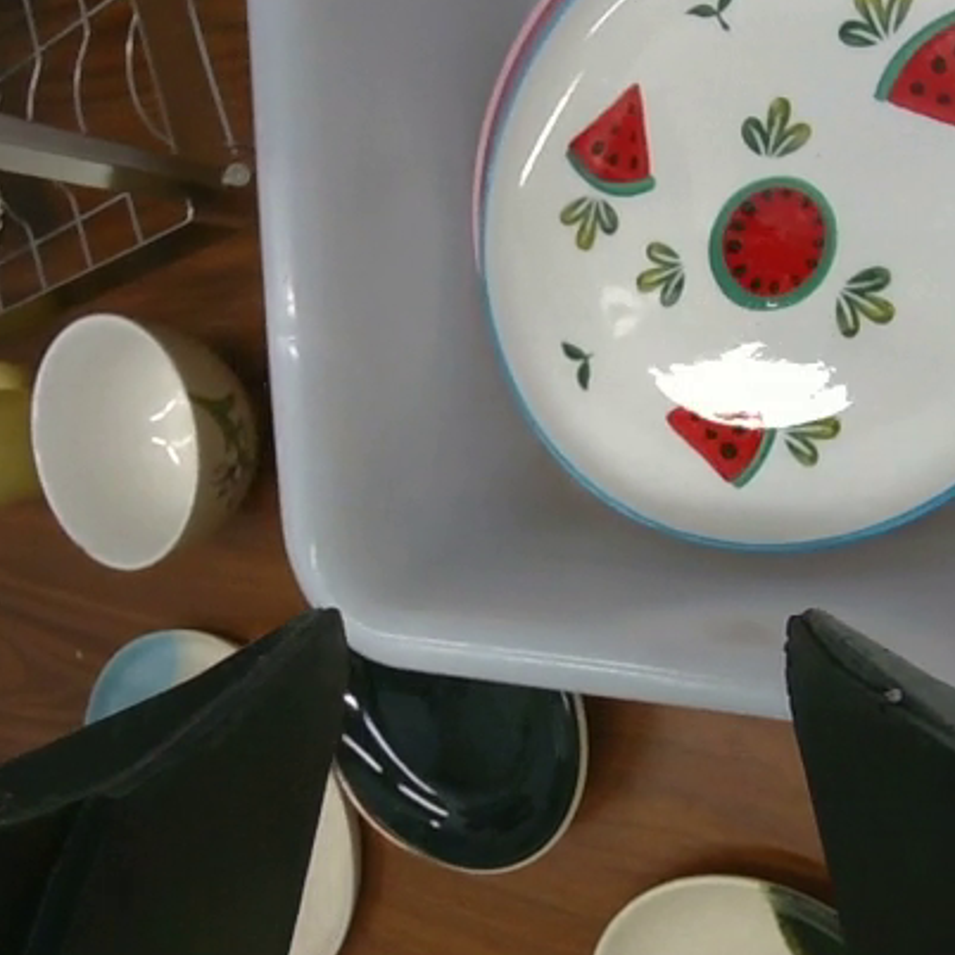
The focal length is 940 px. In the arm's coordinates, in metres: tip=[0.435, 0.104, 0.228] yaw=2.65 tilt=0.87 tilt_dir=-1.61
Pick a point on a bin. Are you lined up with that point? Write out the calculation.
Bin: at (504, 616)
Spot straight below the gripper: (807, 515)
Error right in the image ≈ -0.072 m
Error up in the image ≈ -0.026 m
Image right, in the arm's axes = (cos(yaw), sin(yaw)) = (cos(2.65), sin(2.65)) = (-0.882, 0.472)
Image up, in the arm's axes = (-sin(yaw), cos(yaw)) = (-0.472, -0.882)
Move = error right × image right + error up × image up = -0.072 × (-0.882, 0.472) + (-0.026) × (-0.472, -0.882) = (0.076, -0.011) m
Target = tip + move = (0.435, 0.104) + (0.076, -0.011) = (0.511, 0.093) m
Distance to move = √(0.076² + (-0.011)²) = 0.077 m
Lined up (within 0.02 m)? 0.077 ≥ 0.02, so no
